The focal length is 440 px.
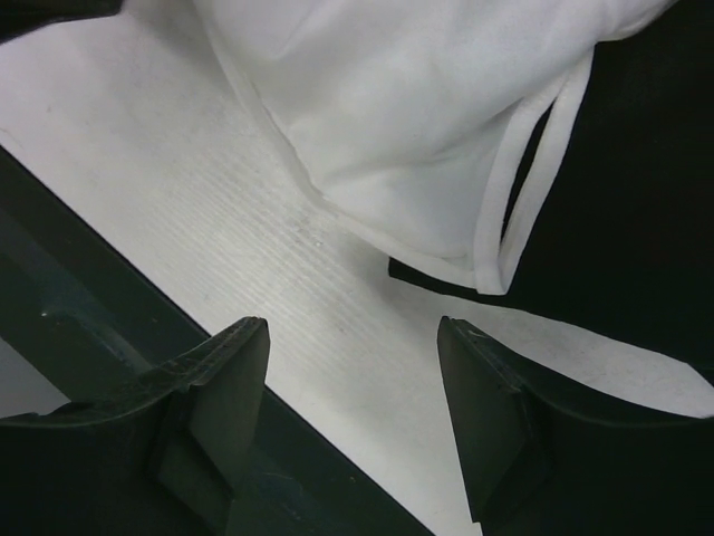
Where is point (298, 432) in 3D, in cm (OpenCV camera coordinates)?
(-3.1, 9.1, 24.1)

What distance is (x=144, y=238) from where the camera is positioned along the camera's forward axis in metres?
0.232

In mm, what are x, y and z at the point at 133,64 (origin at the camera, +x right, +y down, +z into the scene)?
(-102, -93, 199)

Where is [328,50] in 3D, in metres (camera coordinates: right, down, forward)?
(-0.010, -0.082, 0.166)

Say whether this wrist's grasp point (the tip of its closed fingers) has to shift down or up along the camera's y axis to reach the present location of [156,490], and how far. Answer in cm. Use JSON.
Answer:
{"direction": "down", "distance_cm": 1.7}

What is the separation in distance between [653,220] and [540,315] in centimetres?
4.9

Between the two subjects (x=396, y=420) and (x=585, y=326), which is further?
(x=396, y=420)

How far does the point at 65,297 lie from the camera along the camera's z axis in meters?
0.269

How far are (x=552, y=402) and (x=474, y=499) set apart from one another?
0.050 meters

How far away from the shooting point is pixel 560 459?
2.52 inches

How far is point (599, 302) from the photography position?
155mm

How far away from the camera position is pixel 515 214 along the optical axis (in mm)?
145

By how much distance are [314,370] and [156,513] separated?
153 mm

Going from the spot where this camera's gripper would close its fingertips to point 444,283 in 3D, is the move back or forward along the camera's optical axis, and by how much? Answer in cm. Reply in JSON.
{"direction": "forward", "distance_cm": 2.2}

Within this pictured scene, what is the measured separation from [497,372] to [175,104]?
18.1cm

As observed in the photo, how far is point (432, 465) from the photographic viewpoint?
0.217 metres

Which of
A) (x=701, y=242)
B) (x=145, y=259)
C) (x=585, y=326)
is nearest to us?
(x=701, y=242)

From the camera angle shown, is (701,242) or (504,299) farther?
(504,299)

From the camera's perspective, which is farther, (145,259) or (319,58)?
(145,259)

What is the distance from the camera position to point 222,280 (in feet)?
0.733

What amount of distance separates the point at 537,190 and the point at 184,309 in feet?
0.614

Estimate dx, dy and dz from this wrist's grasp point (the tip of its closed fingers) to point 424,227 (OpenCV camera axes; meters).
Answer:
(0.029, -0.033, 0.014)

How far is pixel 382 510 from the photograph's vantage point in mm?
240

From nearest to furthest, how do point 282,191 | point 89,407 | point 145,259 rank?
point 89,407 → point 282,191 → point 145,259

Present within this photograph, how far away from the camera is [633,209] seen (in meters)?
0.141

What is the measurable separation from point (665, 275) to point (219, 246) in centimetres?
18.5

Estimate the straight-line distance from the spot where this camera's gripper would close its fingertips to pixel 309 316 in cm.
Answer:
6.6
